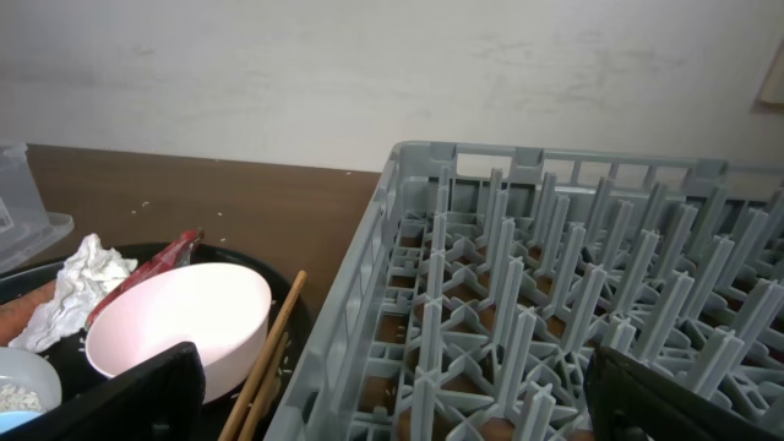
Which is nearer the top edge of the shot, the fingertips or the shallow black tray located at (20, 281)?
The shallow black tray located at (20, 281).

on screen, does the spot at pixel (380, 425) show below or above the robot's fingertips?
Below.

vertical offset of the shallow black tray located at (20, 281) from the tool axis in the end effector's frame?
Down 14 cm.

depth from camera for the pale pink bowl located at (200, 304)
About 33 cm.

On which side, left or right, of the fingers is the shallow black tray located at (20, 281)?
Left.

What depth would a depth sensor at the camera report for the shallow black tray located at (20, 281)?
About 37 cm.

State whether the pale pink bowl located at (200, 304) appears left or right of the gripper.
Left.

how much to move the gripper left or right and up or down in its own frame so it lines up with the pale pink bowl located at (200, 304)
Left 16 cm, then down 13 cm.

